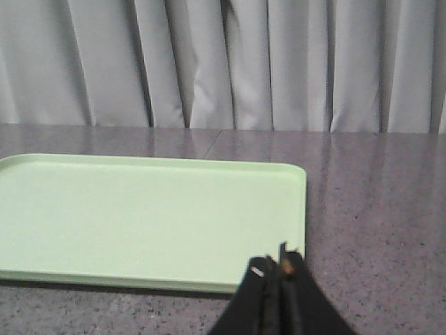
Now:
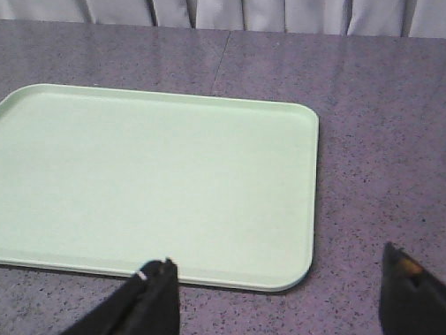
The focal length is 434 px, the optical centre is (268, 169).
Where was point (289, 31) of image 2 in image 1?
[276, 129]
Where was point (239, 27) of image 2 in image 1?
[230, 127]
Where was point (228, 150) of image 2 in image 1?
[215, 197]
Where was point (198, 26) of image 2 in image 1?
[191, 126]
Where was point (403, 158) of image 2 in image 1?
[394, 203]
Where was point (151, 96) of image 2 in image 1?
[141, 162]
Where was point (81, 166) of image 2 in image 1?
[61, 207]
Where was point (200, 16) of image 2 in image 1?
[194, 117]
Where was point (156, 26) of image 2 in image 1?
[152, 127]
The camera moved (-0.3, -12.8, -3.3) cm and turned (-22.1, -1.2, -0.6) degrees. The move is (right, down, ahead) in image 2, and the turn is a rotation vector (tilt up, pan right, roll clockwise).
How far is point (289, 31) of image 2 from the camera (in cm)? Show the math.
Match in image 1: (276, 129)
Lens distortion: small
With the camera's turn undone = (276, 129) rotated by (22.1, 1.2, 0.6) degrees = (288, -56)
Parallax in y = -56 − 31 = -87 px
Pixels from centre = -56 − 169 = -225 px
Depth = (focal length × move down − pixels from centre × move ahead) / parallax = (434 × (-12.8) − (-225) × (-3.3)) / (-87) = (-5555.2 − 742.5) / (-87) = -6297.7 / (-87) = 72.4 cm
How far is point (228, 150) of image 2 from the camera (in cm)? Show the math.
Match in image 1: (215, 197)
Lens distortion: small
With the camera's turn undone = (215, 197) rotated by (22.1, 1.2, 0.6) degrees = (222, 24)
Parallax in y = 24 − 150 = -126 px
Pixels from centre = 24 − 169 = -145 px
Depth = (focal length × move down − pixels from centre × move ahead) / parallax = (434 × (-12.8) − (-145) × (-3.3)) / (-126) = (-5555.2 − 478.5) / (-126) = -6033.7 / (-126) = 47.9 cm
